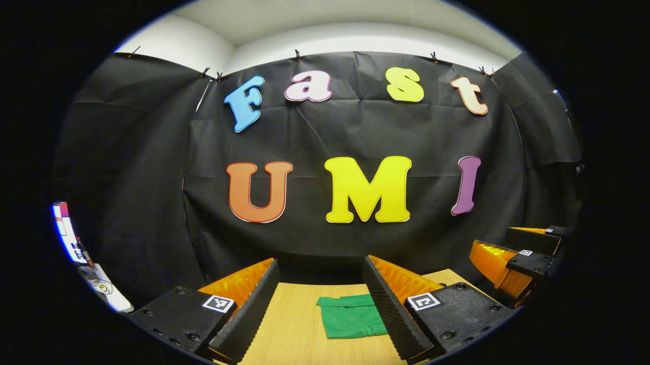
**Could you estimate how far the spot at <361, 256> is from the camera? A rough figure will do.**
Roughly 63 cm.

